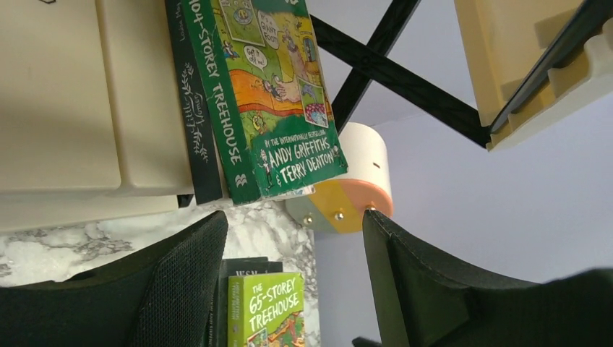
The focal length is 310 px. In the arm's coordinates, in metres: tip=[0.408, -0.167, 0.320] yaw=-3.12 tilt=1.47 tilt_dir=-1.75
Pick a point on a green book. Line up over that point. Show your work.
Green book: at (264, 296)
Going straight down, the gripper lands at: (184, 235)
Gap right in the image ≈ 0.215 m
Gap up in the image ≈ -0.007 m
Image right, in the arm's axes = (cos(yaw), sin(yaw)) = (cos(-3.12), sin(-3.12)) = (-1.000, -0.022)
Image up, in the arm's axes = (-sin(yaw), cos(yaw)) = (0.022, -1.000)
Move = gap right × image right + gap up × image up = 0.215 × (-1.000, -0.022) + (-0.007) × (0.022, -1.000) = (-0.215, 0.002) m
Goal = tip + move = (0.408, -0.167) + (-0.215, 0.002) = (0.193, -0.165) m
Distance to move = √((-0.215)² + 0.002²) = 0.215 m
Lined up before moving (within 0.02 m)? 0.215 ≥ 0.02, so no
